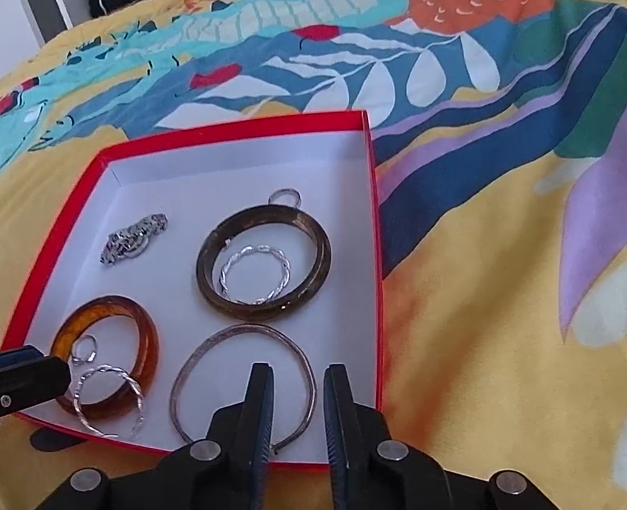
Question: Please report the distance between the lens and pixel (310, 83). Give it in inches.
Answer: 13.2 inches

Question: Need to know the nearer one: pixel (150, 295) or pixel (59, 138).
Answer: pixel (150, 295)

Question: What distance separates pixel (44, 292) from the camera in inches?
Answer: 8.0 inches

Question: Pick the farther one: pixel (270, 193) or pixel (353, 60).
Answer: pixel (353, 60)

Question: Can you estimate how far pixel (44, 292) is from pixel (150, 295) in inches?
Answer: 2.9 inches

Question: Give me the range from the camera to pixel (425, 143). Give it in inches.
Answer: 9.6 inches

